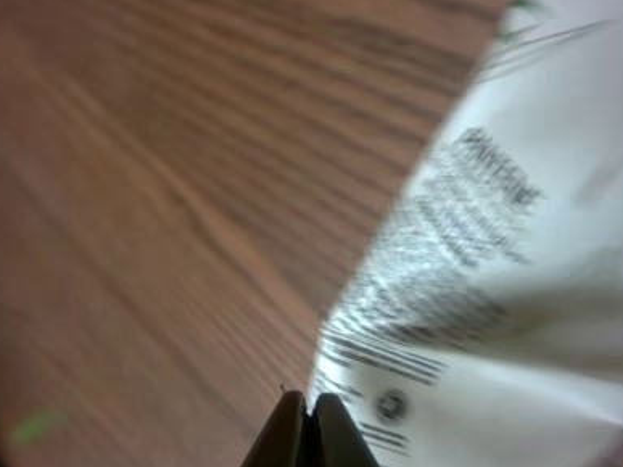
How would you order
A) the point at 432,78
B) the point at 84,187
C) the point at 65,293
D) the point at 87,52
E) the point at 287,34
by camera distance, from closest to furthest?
the point at 432,78, the point at 287,34, the point at 87,52, the point at 84,187, the point at 65,293

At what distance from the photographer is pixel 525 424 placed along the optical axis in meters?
0.129

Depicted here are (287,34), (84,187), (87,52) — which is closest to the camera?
(287,34)

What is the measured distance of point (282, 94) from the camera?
0.498 ft

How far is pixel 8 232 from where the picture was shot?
293 mm

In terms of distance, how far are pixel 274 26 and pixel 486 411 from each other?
0.391ft

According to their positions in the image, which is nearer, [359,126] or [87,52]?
[359,126]

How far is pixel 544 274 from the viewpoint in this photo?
11.7 cm

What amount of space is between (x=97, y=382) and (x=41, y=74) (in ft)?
0.511

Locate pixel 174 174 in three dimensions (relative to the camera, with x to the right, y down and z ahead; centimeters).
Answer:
(-5.0, -2.2, 19.1)

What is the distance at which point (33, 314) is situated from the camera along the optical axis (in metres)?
0.302

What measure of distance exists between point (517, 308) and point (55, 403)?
0.295 metres

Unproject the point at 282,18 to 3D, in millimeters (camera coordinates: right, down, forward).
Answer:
(-8, -60, 145)

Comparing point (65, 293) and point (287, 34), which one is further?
point (65, 293)

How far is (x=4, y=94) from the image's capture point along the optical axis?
25.4 centimetres

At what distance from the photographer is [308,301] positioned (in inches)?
6.58

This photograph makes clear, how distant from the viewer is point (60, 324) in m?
0.283

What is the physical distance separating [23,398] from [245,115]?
0.296 m

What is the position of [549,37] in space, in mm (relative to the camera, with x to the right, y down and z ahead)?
(49, -40, 107)

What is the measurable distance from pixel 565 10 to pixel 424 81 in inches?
1.30

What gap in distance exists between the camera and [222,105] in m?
0.167

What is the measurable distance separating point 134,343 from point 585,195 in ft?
0.657

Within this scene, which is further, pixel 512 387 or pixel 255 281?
pixel 255 281
